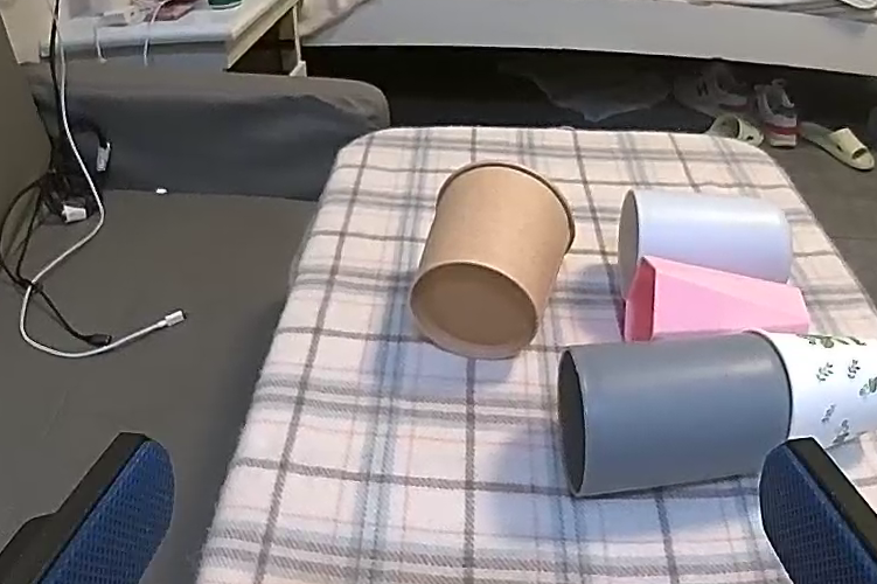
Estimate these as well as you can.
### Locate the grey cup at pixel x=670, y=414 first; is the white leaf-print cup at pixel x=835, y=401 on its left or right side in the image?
Right

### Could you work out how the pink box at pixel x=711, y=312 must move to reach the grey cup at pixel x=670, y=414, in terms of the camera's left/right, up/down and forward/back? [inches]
Left by 1.6 inches, then down by 1.5 inches, then back by 2.5 inches

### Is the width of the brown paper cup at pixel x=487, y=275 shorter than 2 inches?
No

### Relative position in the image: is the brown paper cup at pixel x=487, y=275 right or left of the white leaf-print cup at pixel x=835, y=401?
Left

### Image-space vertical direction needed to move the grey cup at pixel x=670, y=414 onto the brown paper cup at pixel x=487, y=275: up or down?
Up

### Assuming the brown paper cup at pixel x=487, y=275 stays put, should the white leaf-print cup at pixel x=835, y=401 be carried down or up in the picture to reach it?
Up

